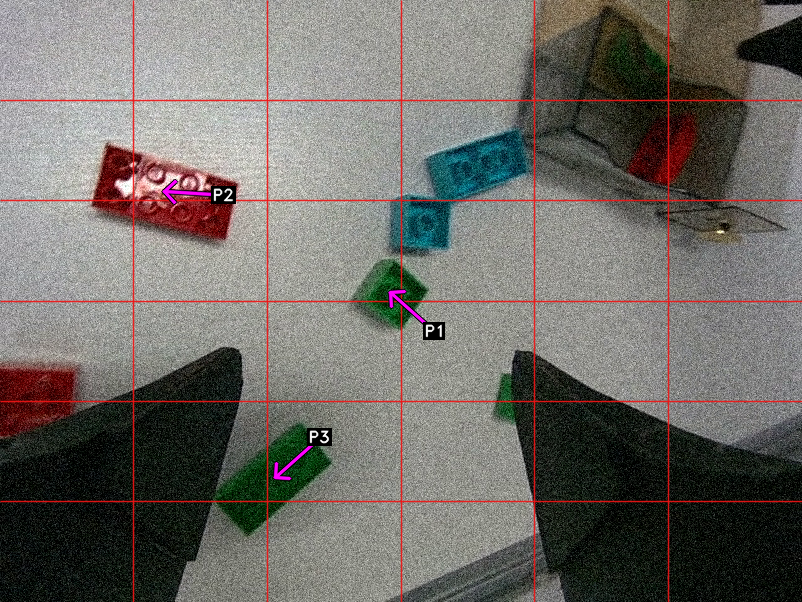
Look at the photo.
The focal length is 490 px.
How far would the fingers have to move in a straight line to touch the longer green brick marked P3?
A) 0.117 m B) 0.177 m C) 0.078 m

B)

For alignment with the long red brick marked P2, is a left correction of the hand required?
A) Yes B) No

A)

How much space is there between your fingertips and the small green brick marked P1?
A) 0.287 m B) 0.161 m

B)

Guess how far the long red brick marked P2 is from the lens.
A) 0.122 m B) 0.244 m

B)

